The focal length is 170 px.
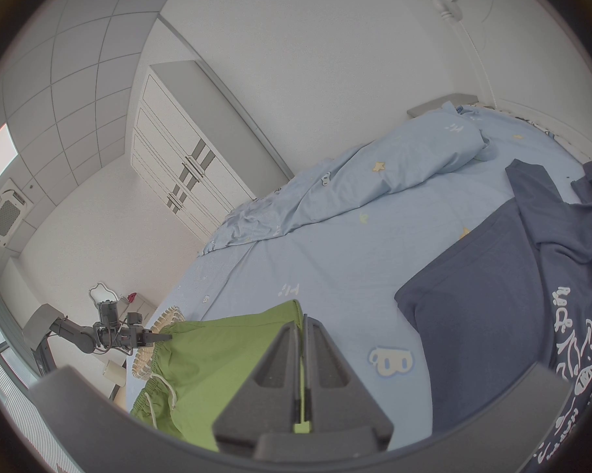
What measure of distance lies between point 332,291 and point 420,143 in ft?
1.295

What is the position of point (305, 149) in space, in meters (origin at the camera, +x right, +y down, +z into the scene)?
(0.088, -0.774, 1.397)

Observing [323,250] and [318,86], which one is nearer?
[323,250]

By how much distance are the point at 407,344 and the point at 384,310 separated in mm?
54

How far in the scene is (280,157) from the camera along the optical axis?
5.032 ft

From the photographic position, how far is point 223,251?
861 millimetres

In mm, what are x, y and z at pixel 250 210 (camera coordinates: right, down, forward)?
(-238, -134, 861)

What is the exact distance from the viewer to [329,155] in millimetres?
1352

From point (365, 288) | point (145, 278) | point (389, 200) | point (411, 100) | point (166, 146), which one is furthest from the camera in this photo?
point (145, 278)

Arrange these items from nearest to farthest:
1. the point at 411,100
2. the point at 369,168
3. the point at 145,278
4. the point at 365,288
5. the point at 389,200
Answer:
1. the point at 365,288
2. the point at 389,200
3. the point at 369,168
4. the point at 411,100
5. the point at 145,278

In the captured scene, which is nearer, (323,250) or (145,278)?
(323,250)

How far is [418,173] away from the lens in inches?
12.22

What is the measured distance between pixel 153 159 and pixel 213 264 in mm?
1630

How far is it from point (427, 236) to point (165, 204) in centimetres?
272.6

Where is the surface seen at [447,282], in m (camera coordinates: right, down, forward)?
(0.176, 0.054, 0.150)

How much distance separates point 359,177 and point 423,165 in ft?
0.525

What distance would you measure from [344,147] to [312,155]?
0.305 m

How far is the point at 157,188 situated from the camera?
1772 millimetres

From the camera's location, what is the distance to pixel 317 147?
134.0 cm

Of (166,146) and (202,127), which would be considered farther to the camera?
(166,146)

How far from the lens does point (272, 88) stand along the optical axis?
1096mm

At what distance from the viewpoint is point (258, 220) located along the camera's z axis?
0.680 m

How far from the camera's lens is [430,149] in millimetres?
289
